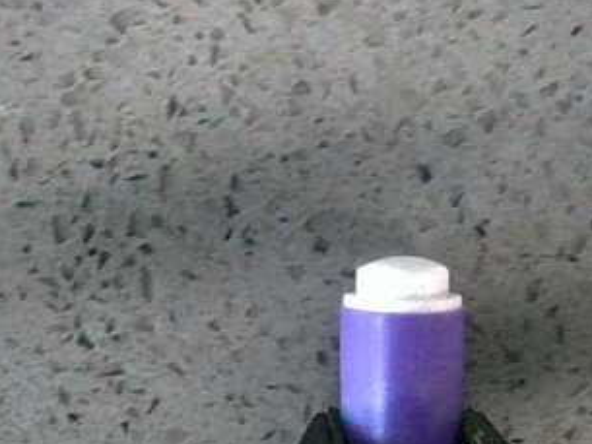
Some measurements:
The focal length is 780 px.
The spot at pixel (305, 351) is at a depth of 106 millimetres.
The camera's distance to the spot at pixel (507, 105) comes out to 106 millimetres.
The spot at pixel (111, 260) lies at roughly 108 millimetres from the camera.
A straight line from the spot at pixel (507, 105) to the spot at pixel (257, 18) would be 36 millimetres long.
distance from the spot at pixel (117, 233) to the spot at pixel (356, 187) is roughly 34 millimetres
The camera's distance to the spot at pixel (356, 187) comes out to 107 millimetres.
